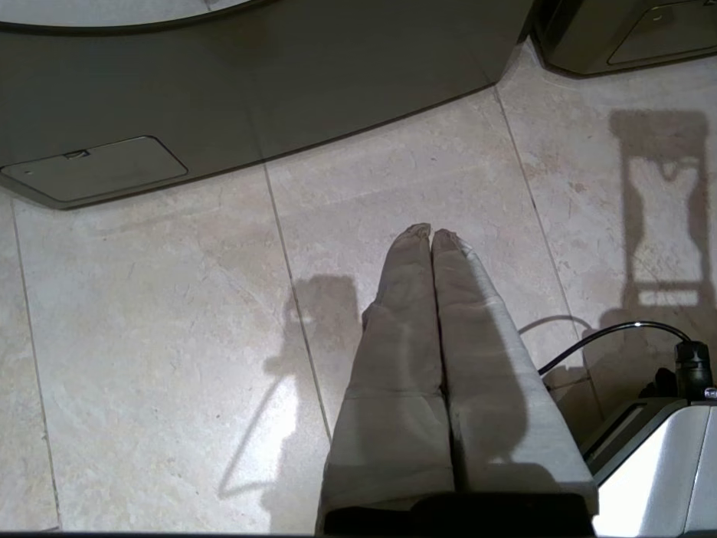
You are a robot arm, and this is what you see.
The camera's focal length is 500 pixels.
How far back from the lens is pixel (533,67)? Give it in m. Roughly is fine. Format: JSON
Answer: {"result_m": 0.69}
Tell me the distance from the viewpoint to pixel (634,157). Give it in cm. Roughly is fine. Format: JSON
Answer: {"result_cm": 66}
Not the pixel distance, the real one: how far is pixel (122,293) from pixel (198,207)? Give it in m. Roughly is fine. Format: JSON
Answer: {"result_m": 0.15}
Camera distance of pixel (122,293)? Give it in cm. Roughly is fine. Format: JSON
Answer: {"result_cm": 65}
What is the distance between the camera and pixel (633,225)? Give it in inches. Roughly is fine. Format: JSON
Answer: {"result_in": 25}
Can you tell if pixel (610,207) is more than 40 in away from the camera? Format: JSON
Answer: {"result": false}
